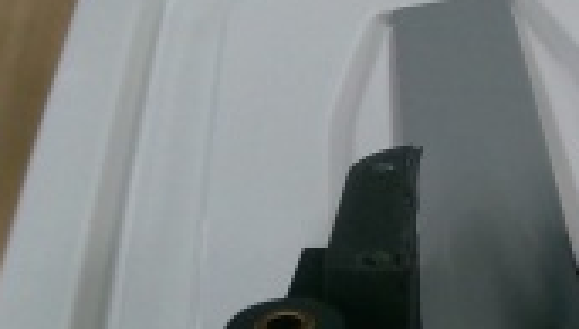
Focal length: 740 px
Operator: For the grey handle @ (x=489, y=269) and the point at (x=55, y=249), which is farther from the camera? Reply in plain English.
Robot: Of the grey handle @ (x=489, y=269) and the point at (x=55, y=249), the more distant from the viewpoint is the point at (x=55, y=249).
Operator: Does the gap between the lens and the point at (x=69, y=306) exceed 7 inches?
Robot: no
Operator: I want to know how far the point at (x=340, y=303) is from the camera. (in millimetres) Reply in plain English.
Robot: Relative to the camera, the point at (x=340, y=303) sits at a depth of 73 millimetres.
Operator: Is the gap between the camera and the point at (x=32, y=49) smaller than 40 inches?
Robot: yes
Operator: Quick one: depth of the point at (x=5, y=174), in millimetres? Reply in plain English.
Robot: Along the camera's viewing axis, the point at (x=5, y=174) is 334 millimetres out.
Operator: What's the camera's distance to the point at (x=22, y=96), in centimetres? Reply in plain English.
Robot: Along the camera's viewing axis, the point at (x=22, y=96) is 35.9 centimetres out.
